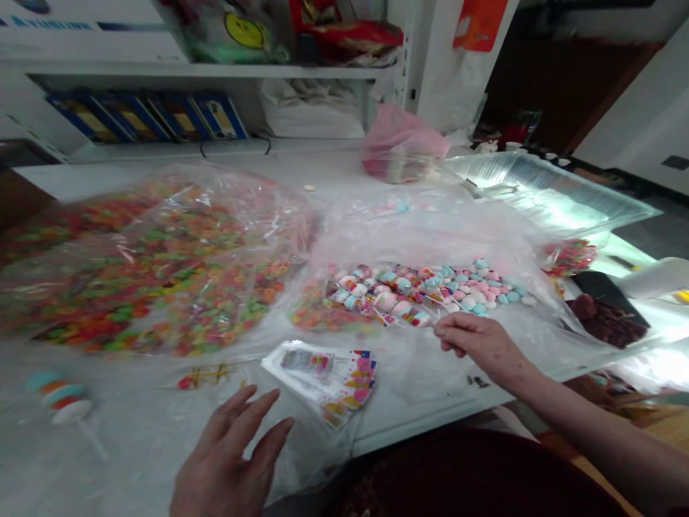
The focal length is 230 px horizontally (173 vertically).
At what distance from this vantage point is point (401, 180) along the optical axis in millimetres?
765

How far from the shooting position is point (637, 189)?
158.7cm

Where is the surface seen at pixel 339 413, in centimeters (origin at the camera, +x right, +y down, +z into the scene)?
(-0.4, 27.3, 31.3)

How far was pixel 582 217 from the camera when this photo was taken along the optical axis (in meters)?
0.532

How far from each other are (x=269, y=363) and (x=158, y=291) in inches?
11.34

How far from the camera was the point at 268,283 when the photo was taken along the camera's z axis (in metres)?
0.481

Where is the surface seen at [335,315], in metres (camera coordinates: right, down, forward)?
(-0.013, 0.131, 0.412)

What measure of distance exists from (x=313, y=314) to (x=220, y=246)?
0.290m

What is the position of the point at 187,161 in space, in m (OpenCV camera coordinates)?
(-0.564, -0.478, 0.974)

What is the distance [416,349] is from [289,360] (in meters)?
0.199

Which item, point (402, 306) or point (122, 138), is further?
point (122, 138)

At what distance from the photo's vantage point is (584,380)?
469 millimetres

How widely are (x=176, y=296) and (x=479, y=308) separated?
0.567 metres

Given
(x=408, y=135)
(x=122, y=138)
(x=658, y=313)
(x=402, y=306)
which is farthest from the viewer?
(x=122, y=138)

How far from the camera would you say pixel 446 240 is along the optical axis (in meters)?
0.445

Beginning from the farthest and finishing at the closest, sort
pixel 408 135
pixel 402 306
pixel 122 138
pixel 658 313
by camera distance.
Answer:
pixel 122 138
pixel 408 135
pixel 658 313
pixel 402 306

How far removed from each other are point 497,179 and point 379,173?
0.414 metres

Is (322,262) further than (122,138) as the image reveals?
No

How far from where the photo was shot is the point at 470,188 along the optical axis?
0.536 meters

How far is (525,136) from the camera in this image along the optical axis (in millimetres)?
1069

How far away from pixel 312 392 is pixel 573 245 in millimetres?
580

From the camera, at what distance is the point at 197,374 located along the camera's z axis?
0.380 meters
